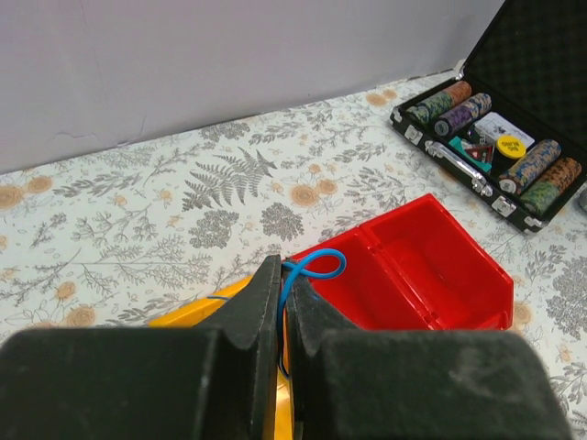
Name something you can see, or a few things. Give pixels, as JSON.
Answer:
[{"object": "thin blue cable", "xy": [318, 266]}]

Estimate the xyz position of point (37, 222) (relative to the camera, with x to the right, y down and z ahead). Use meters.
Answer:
(-0.305, -0.001, 0.436)

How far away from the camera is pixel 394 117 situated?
0.620m

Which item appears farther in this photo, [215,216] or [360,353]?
[215,216]

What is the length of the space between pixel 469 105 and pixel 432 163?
141 millimetres

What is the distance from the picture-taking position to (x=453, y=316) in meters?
0.450

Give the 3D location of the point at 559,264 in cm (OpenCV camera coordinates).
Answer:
(40.3, 6.1, 52.5)

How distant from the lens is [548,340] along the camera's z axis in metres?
0.452

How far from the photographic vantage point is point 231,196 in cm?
50.3

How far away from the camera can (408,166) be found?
23.36 inches

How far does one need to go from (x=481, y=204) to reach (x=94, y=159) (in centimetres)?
58.8

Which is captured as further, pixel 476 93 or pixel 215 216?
pixel 476 93

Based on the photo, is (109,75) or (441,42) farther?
(441,42)

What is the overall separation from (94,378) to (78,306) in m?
0.421

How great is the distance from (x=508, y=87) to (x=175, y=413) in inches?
31.96

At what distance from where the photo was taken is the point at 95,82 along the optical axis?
435 millimetres

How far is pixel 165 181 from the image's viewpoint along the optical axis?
1.644 feet

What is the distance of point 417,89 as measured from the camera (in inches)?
28.71
